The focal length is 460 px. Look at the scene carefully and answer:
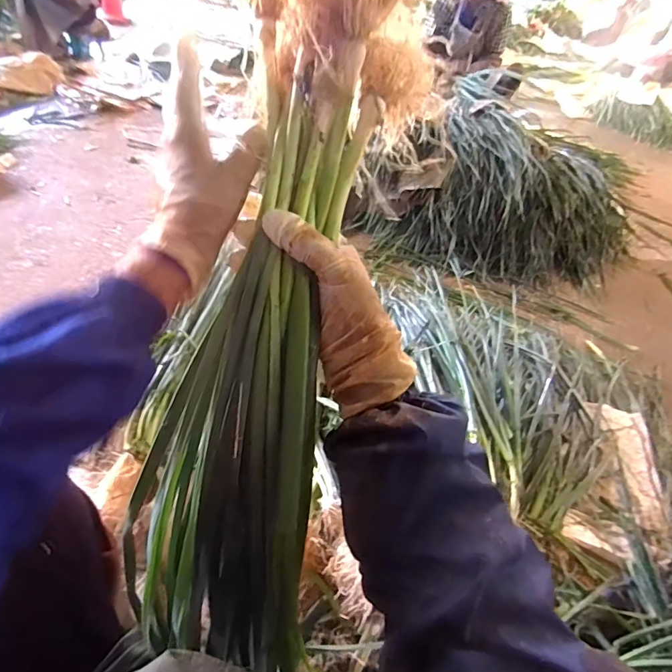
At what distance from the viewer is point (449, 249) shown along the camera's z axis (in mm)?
1723

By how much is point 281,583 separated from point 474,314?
1.024 m

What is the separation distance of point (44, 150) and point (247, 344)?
7.549 feet

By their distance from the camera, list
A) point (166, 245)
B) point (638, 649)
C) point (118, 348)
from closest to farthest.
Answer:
point (118, 348) < point (166, 245) < point (638, 649)

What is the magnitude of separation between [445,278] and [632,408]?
0.727 meters

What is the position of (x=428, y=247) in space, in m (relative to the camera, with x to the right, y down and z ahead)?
(0.344, -0.331, 1.754)

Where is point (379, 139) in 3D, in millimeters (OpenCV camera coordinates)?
(158, -732, 1754)

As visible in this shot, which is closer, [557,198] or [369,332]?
[369,332]

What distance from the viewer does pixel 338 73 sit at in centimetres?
33.3

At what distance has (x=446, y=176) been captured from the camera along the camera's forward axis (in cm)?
175.5

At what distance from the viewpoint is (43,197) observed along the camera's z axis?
173.4 centimetres

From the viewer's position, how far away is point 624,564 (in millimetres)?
771

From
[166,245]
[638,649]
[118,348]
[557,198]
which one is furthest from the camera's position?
[557,198]

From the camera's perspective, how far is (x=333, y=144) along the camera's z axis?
0.351 m

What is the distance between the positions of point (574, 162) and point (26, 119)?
2580 mm

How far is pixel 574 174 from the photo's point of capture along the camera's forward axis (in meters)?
1.846

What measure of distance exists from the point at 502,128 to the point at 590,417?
1.173 metres

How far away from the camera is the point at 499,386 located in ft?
3.348

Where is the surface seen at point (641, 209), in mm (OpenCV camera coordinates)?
(1445, -597, 2287)

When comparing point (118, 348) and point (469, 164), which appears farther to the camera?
point (469, 164)

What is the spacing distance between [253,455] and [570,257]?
5.885ft

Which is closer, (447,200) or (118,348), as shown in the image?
(118,348)

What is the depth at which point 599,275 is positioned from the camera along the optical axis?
178.3 centimetres
